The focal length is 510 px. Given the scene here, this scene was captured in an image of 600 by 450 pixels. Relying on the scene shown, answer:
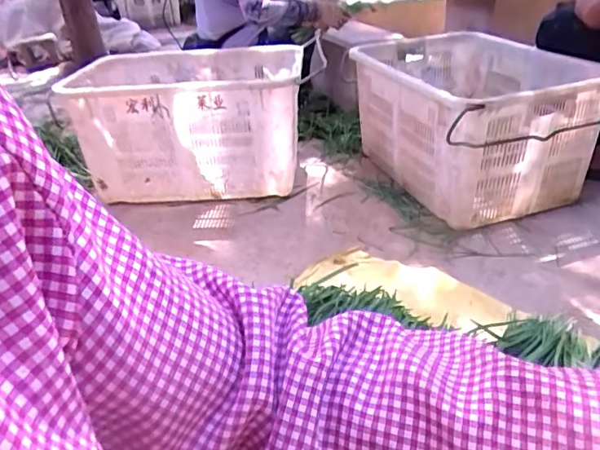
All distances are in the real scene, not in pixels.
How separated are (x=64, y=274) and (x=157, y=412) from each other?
7.7 centimetres

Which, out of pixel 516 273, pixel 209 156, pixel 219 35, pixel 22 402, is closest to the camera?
pixel 22 402

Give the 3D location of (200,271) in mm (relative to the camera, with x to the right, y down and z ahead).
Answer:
(-59, 28, 301)

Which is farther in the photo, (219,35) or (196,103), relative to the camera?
(219,35)

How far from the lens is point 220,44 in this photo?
1.696 metres

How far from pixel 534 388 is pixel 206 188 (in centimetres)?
136.2

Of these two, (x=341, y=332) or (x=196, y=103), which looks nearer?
(x=341, y=332)

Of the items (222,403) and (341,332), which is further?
(341,332)

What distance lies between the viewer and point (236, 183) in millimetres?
1489

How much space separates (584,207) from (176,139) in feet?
3.988

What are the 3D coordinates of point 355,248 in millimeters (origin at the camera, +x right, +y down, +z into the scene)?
(145, 61, 1354)

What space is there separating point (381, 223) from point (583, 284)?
544 mm

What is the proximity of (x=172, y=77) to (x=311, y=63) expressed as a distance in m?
0.437

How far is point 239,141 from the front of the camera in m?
1.403

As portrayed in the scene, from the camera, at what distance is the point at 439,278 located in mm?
1241

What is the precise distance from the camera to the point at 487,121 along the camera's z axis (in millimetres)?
1241

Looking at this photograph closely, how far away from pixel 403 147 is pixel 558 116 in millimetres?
410

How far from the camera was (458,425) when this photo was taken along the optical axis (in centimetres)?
23.3

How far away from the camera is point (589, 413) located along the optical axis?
220 mm

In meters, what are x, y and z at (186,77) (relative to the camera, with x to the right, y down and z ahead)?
(-0.351, -0.457, 1.582)

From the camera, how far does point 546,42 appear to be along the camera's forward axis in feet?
5.772

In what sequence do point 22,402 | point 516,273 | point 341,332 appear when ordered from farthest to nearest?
point 516,273
point 341,332
point 22,402

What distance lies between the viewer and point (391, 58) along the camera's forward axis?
1.964 m
